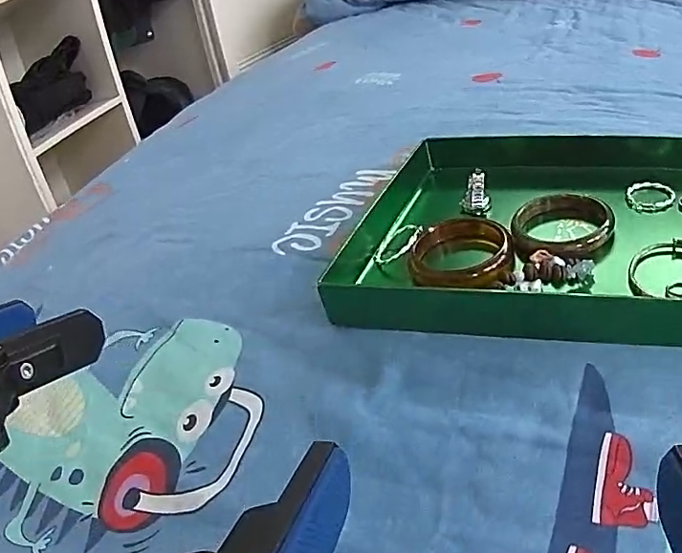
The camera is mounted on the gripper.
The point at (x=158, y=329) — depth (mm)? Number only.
470

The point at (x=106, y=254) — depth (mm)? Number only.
629

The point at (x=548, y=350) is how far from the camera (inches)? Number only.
12

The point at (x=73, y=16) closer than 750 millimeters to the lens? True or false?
False

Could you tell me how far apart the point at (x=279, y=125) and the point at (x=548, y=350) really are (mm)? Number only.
582

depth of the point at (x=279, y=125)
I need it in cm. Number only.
80

